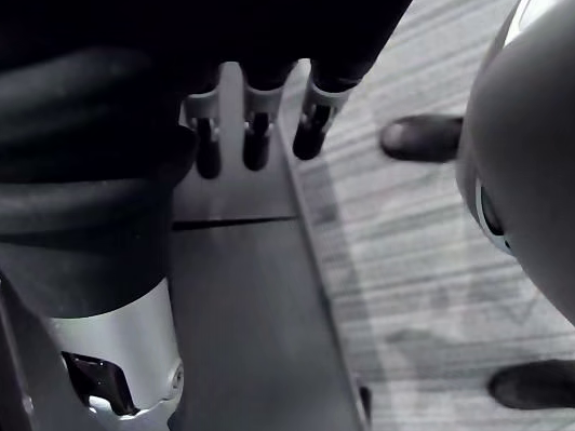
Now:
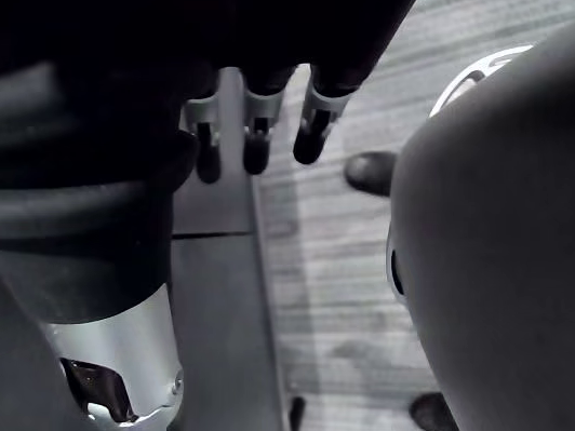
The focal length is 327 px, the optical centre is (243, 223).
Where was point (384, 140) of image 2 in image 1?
[417, 105]
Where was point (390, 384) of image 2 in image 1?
[462, 362]
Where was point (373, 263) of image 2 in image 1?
[424, 235]
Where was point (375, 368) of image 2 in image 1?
[443, 348]
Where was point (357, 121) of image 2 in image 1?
[384, 90]
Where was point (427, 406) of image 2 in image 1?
[507, 381]
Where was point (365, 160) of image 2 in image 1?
[402, 126]
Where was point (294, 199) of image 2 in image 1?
[330, 181]
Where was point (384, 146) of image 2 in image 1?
[419, 110]
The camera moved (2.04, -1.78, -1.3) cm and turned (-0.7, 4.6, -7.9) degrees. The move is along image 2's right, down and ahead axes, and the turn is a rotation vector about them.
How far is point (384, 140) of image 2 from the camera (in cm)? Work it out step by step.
Match in image 1: (417, 105)
Lens distortion: small
Without the rotation = (417, 105) rotated by (0.7, -4.6, 7.9) degrees = (399, 128)
Disparity in x = 399 − 384 = 15 px
Pixels from centre = 399 − 243 = 156 px
Depth = (focal length × move right − pixels from centre × move ahead) ÷ disparity = (327 × 2.04 − 156 × (-1.3)) ÷ 15 = (667.08 − (-202.8)) ÷ 15 = 869.88 ÷ 15 = 58.0 cm
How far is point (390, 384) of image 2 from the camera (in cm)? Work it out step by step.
Match in image 1: (462, 362)
Lens distortion: small
Without the rotation = (462, 362) rotated by (0.7, -4.6, 7.9) degrees = (405, 377)
Disparity in x = 405 − 390 = 15 px
Pixels from centre = 405 − 243 = 162 px
Depth = (focal length × move right − pixels from centre × move ahead) ÷ disparity = (327 × 2.04 − 162 × (-1.3)) ÷ 15 = (667.08 − (-210.6)) ÷ 15 = 877.68 ÷ 15 = 58.5 cm
